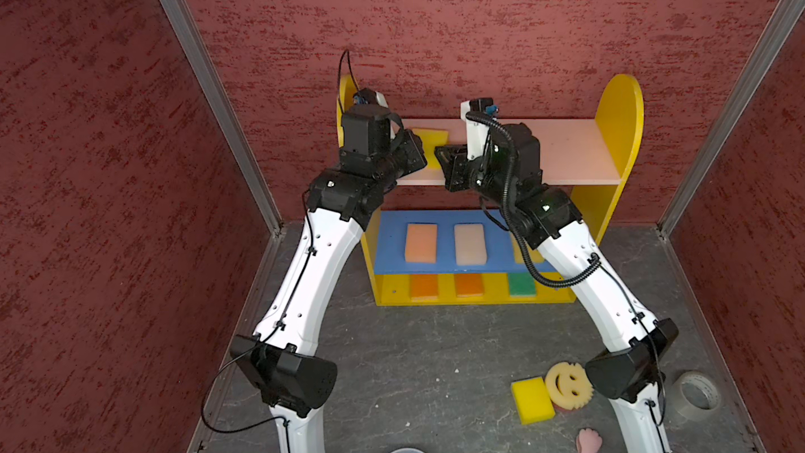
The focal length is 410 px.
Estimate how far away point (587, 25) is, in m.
0.84
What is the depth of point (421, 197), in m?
1.20
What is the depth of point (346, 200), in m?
0.53
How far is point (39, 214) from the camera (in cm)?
55.6
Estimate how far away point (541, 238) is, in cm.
57.0
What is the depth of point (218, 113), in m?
0.96
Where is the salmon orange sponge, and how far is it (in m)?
(422, 240), 0.972 m
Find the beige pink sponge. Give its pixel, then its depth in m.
(471, 248), 0.975 m
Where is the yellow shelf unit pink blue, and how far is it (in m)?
(414, 256), 0.947 m
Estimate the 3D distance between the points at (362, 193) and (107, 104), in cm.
49.3
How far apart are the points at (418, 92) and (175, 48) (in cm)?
50.4
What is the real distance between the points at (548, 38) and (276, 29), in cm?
56.5
